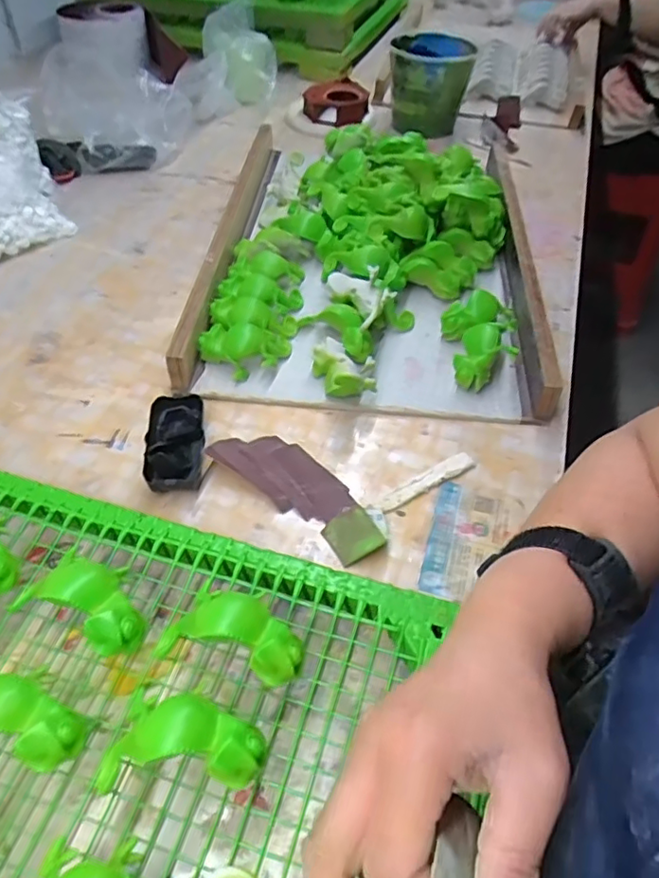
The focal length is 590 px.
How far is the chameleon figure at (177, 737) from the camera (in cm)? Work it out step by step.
Endpoints: (100, 763), (266, 757)
Physical size ≈ 9.7 cm
Size in the image = √((266 - 100)² + (763 - 757)²) = 166 px
Distance = focal length × physical size / size in the image = 590 × 9.7 / 166 = 34.5 cm
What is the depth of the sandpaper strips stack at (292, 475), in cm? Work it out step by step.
Endpoints: (219, 440), (327, 523)
Physical size ≈ 12.8 cm
Size in the image = √((327 - 219)² + (523 - 440)²) = 136 px
Distance = focal length × physical size / size in the image = 590 × 12.8 / 136 = 55.5 cm
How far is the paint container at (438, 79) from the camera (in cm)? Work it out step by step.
Endpoints: (431, 31), (431, 139)
Physical size ≈ 17.7 cm
Size in the image = 139 - 31 = 108 px
Distance = focal length × physical size / size in the image = 590 × 17.7 / 108 = 96.7 cm
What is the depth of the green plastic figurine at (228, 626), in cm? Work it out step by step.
Endpoints: (162, 633), (299, 669)
Physical size ≈ 9.4 cm
Size in the image = √((299 - 162)² + (669 - 633)²) = 142 px
Distance = focal length × physical size / size in the image = 590 × 9.4 / 142 = 39.1 cm
